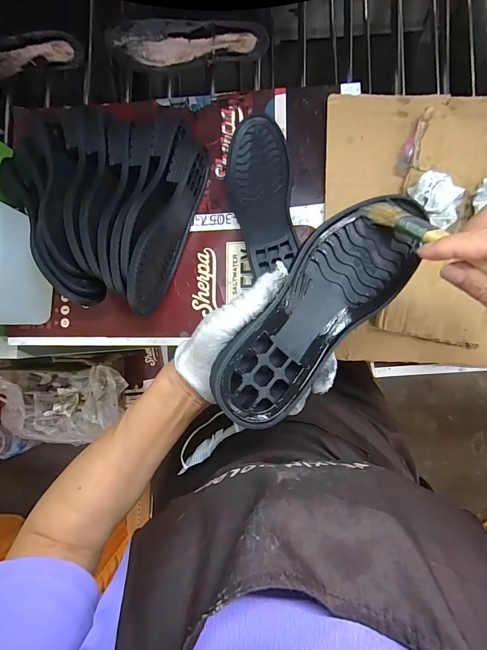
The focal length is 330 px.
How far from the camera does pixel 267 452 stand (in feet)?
1.149

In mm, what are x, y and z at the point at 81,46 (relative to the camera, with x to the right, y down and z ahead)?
(-230, -395, 473)

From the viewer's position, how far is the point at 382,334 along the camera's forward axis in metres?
0.386

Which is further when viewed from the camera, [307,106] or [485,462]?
[485,462]

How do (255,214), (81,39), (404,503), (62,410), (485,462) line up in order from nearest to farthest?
(404,503)
(255,214)
(81,39)
(62,410)
(485,462)

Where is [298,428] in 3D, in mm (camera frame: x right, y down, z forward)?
(62, 117, 376)

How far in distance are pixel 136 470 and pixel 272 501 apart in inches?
6.07

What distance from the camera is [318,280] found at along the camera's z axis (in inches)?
9.98

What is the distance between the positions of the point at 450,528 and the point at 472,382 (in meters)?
1.118

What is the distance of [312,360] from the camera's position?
0.244m

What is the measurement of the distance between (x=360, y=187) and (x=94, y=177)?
30.9 cm

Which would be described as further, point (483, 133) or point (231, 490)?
point (483, 133)

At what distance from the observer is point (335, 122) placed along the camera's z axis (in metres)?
0.399

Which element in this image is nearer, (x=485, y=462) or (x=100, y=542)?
(x=100, y=542)

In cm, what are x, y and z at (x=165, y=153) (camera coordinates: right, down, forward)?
(-8.9, -19.6, 38.2)

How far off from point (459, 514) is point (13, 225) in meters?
0.478

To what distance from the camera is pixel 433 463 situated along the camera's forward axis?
1.113 metres

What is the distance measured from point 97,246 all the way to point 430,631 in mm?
387

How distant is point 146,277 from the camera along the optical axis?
14.82 inches

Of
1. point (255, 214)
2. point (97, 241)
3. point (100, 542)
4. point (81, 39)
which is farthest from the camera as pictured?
point (81, 39)

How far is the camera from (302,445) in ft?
1.173

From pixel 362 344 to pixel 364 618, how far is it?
264 mm

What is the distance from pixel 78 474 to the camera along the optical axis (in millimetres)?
294
